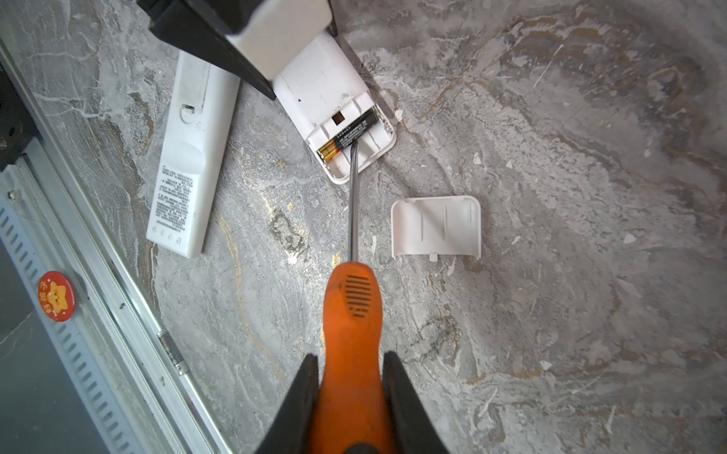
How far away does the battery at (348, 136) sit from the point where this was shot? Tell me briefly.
17.1 centimeters from the camera.

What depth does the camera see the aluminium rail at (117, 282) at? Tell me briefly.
Maybe 24.9 centimeters.

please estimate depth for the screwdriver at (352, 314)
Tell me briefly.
8.7 centimeters or so.

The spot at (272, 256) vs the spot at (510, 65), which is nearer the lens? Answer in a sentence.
The closer one is the spot at (510, 65).

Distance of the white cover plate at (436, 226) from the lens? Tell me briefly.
Roughly 17.1 centimeters from the viewpoint.

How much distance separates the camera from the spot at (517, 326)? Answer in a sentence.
The spot at (517, 326) sits about 16.5 centimeters away.

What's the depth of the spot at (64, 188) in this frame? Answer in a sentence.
The depth is 26.0 centimeters.

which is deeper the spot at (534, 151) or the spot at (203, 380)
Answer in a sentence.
The spot at (203, 380) is deeper.

